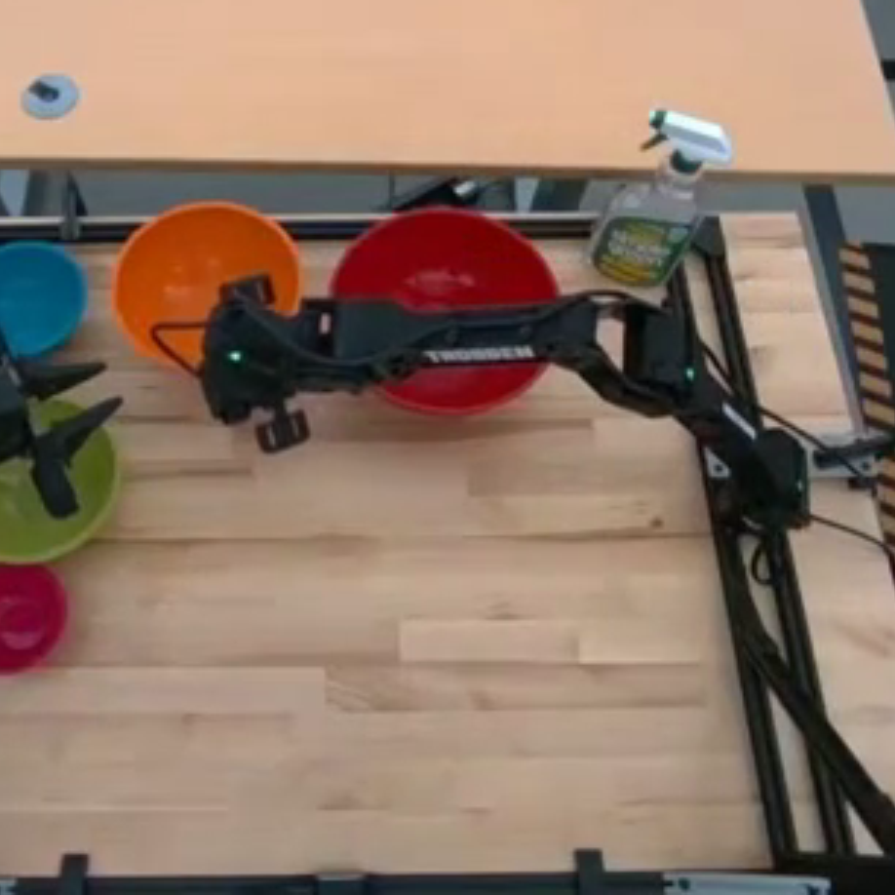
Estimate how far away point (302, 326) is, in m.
0.84
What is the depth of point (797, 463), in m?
0.92
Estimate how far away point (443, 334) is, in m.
0.78
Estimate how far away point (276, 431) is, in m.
0.96
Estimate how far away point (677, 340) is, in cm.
75.2
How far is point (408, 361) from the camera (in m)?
0.80
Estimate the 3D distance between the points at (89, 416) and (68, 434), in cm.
2.7
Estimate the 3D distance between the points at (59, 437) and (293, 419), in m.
0.25
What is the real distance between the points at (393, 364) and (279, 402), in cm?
20.2
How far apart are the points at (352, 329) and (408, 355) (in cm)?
5.4
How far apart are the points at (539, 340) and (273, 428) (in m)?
0.32
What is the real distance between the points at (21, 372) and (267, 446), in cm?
25.6
